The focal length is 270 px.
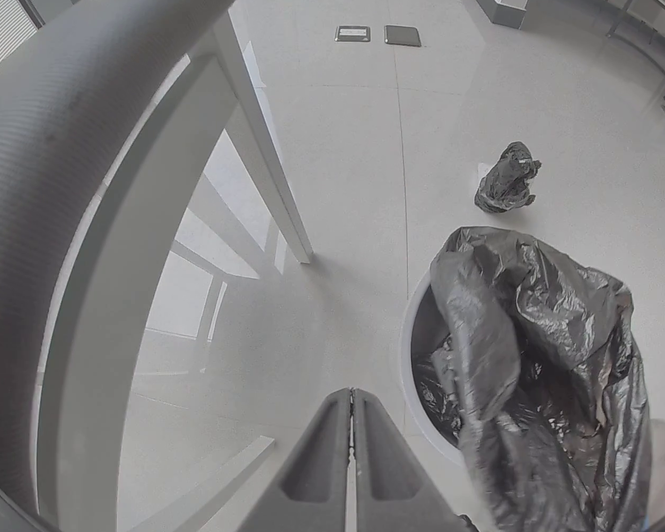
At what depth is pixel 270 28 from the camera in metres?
0.796

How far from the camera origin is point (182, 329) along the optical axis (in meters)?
0.475

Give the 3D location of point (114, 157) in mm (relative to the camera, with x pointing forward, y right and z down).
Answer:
(68, -68, -32)

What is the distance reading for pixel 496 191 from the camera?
1.387 feet

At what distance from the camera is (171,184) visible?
12.2cm

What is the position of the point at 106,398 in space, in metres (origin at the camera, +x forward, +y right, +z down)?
(0.093, -0.097, 0.058)

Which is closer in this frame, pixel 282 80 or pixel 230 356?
pixel 230 356

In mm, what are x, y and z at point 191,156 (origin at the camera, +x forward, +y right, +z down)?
(133, -77, -58)

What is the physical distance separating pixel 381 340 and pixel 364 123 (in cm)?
49.0

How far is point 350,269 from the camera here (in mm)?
496

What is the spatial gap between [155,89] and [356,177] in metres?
0.509

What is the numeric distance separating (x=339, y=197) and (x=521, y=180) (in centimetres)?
34.2

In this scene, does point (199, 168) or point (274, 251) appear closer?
point (199, 168)

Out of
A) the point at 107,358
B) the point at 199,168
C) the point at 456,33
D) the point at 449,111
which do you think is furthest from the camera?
the point at 456,33

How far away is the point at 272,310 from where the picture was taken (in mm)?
480

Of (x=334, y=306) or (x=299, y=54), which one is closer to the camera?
(x=334, y=306)

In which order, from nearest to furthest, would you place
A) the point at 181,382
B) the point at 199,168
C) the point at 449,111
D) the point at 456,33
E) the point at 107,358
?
1. the point at 107,358
2. the point at 199,168
3. the point at 181,382
4. the point at 449,111
5. the point at 456,33

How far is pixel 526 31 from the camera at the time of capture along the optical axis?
0.777m

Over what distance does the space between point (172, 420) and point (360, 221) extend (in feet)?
1.687

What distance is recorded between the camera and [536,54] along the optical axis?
711 millimetres

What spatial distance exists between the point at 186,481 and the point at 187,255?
1.408 feet

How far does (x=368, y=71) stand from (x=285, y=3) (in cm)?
68.2

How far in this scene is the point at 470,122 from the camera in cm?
59.4
